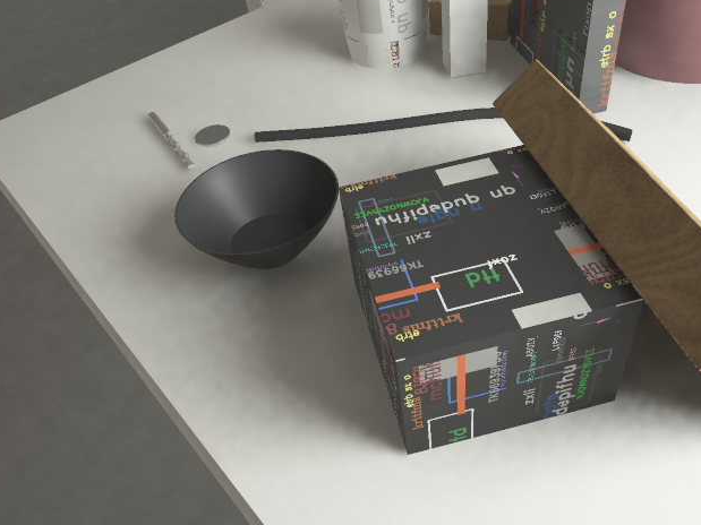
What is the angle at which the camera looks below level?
44 degrees
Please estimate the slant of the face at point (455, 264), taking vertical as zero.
90 degrees
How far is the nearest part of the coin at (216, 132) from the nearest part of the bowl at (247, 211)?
81 millimetres
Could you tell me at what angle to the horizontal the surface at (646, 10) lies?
86 degrees
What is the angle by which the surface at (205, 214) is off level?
55 degrees
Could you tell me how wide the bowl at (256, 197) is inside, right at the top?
82 millimetres
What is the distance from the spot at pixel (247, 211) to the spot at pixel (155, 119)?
143 millimetres
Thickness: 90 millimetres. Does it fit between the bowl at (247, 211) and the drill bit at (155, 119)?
no
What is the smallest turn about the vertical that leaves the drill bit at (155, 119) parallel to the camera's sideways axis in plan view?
58 degrees
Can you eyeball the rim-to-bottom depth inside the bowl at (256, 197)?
29 millimetres
